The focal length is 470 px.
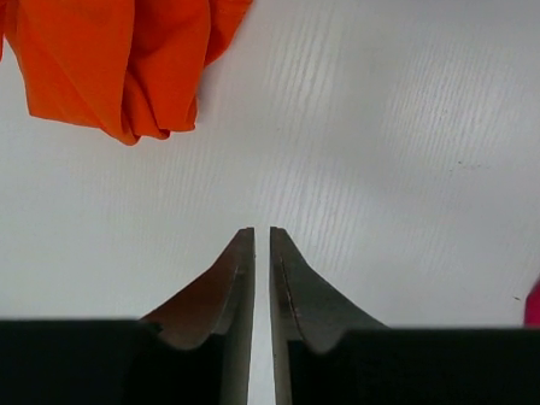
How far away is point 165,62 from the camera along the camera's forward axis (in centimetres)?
29.4

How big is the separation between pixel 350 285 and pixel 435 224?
0.081 meters

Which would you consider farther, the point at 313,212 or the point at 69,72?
the point at 313,212

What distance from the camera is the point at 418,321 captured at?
0.370 metres

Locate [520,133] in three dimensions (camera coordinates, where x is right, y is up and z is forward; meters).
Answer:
(0.167, 0.046, 0.312)

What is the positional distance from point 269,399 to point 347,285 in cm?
13.6

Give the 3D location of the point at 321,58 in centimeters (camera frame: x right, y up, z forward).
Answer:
(3.5, 10.0, 32.1)

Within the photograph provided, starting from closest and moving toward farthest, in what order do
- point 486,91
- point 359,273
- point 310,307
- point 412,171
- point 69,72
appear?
point 310,307, point 69,72, point 486,91, point 412,171, point 359,273

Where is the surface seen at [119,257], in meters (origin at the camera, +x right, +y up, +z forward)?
(-0.130, -0.047, 0.408)

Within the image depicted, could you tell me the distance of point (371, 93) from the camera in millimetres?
322

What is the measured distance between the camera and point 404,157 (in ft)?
1.090

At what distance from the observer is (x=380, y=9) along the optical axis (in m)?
0.304

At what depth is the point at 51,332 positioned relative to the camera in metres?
0.034

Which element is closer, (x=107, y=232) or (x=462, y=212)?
(x=462, y=212)

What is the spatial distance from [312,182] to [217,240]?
9.3cm

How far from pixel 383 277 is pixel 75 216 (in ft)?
0.862

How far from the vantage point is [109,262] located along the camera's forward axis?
413 mm

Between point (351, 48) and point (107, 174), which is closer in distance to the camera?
point (351, 48)

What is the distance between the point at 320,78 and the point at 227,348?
0.956ft

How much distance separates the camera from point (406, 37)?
307mm

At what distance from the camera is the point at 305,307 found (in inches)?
3.35

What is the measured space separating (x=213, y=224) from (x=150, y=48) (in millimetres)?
148

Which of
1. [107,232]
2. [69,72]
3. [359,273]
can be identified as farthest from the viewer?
[107,232]
